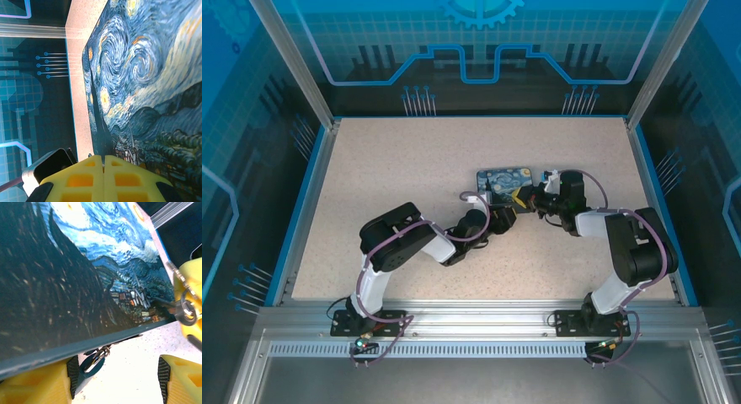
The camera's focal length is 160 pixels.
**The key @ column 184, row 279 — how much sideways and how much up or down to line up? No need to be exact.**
Move 1 inch to the right and 2 inches up.

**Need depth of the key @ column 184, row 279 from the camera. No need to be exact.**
Maybe 3 inches.

